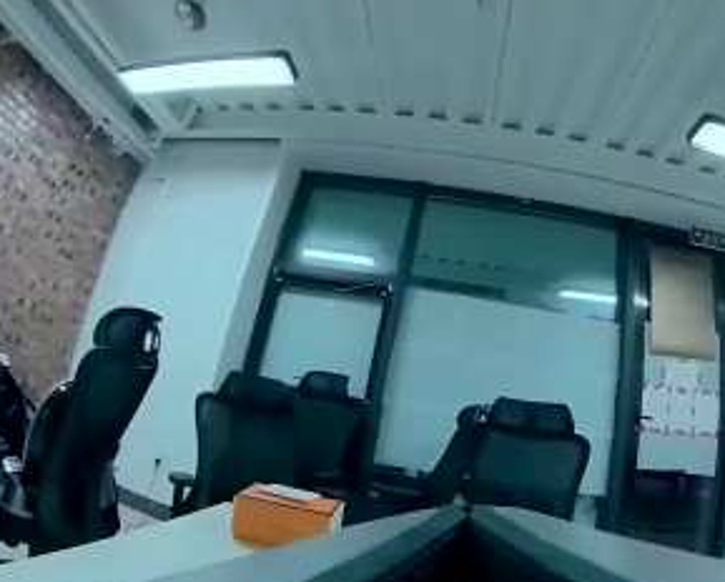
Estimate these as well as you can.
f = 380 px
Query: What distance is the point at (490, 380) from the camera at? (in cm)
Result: 225
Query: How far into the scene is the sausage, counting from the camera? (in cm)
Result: Not in the image.
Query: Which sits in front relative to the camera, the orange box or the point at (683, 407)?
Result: orange box
